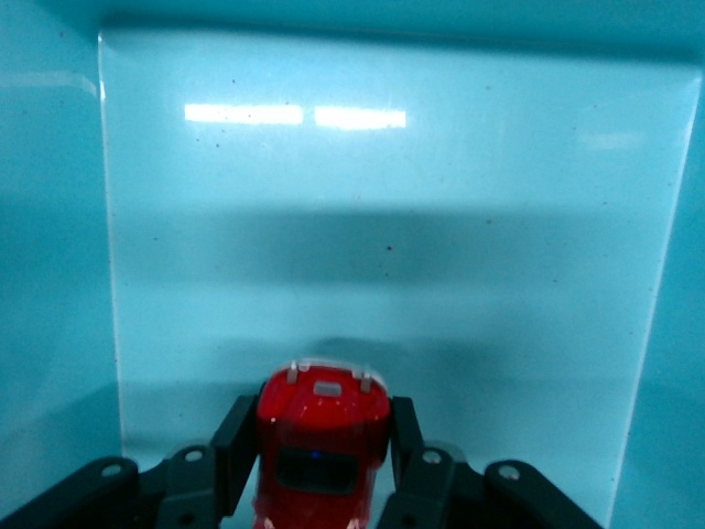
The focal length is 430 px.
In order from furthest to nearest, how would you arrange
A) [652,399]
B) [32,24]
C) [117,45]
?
[652,399] → [117,45] → [32,24]

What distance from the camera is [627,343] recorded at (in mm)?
175

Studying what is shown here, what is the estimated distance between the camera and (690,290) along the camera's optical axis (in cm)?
15.8

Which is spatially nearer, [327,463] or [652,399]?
[327,463]

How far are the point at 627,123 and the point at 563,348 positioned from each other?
90 mm

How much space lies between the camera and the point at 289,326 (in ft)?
0.56

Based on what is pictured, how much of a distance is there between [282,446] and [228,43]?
0.14 m

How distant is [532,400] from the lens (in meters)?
0.18

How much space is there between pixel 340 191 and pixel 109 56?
0.306 ft

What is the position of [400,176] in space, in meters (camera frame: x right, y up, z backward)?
(0.017, 0.033, -0.160)

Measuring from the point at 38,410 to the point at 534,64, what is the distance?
0.20 meters

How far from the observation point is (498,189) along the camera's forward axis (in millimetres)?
162

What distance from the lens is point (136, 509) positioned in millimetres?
103

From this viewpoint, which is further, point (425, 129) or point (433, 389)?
point (433, 389)

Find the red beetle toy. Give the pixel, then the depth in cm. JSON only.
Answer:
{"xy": [322, 444], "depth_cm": 12.6}

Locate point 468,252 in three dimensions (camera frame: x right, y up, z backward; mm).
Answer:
(44, 5, -166)

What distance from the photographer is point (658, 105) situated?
0.16m

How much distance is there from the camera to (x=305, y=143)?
0.514 feet
